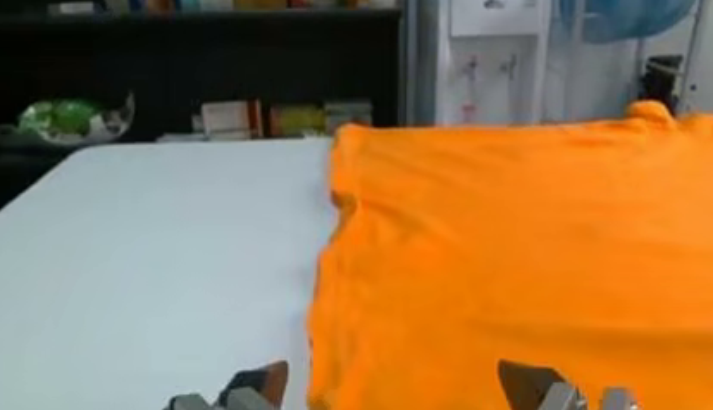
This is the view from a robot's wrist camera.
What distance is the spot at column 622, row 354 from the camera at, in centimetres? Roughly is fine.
27 centimetres.

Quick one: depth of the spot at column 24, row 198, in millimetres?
472 millimetres.

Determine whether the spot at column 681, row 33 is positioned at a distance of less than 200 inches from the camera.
Yes.

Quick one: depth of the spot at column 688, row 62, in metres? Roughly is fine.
1.56 metres.

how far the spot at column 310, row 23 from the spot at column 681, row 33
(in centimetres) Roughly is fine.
118 centimetres.

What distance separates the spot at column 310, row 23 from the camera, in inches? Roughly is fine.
68 inches.

